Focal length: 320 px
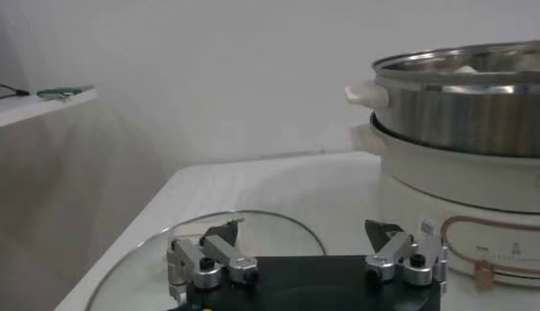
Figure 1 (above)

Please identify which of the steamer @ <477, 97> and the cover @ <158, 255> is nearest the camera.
the steamer
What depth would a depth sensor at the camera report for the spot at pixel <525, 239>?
about 279 mm
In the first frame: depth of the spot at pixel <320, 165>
about 670 mm
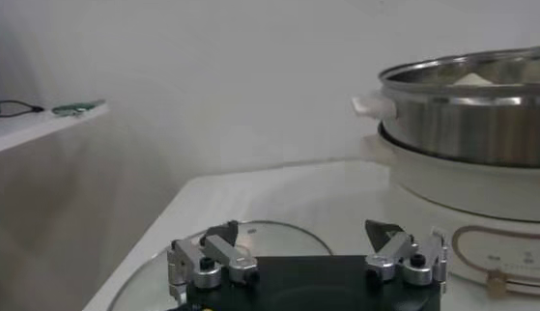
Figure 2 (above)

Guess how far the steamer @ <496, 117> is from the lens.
about 259 mm
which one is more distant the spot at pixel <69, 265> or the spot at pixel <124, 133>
the spot at pixel <69, 265>
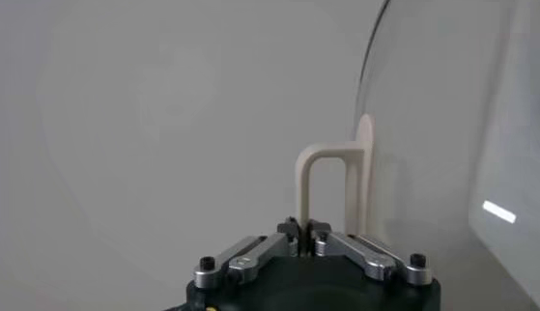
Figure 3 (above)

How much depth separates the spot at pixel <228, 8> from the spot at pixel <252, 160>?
about 81 mm
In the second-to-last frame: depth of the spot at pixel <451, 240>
about 326 mm
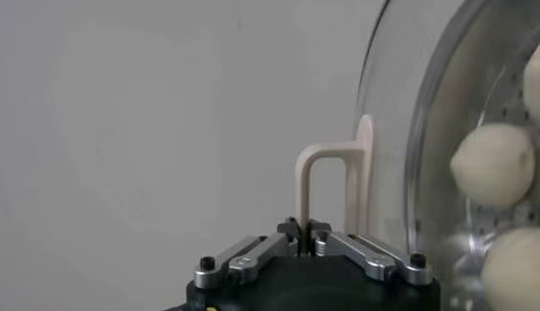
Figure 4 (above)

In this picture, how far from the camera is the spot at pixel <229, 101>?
about 521 mm
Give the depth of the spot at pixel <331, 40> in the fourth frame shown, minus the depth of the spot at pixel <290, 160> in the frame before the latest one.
-89 mm
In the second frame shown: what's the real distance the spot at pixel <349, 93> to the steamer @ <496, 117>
about 433 mm
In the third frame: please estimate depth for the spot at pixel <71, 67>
about 558 mm
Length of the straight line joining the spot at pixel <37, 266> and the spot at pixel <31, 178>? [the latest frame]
about 159 mm
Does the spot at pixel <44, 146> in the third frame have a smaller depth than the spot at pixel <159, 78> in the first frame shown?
yes
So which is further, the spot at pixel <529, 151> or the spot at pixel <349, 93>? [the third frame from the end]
the spot at pixel <349, 93>
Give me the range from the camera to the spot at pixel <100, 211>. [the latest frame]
about 565 mm
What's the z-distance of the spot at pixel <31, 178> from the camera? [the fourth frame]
about 561 mm
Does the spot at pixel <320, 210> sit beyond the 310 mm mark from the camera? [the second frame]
yes
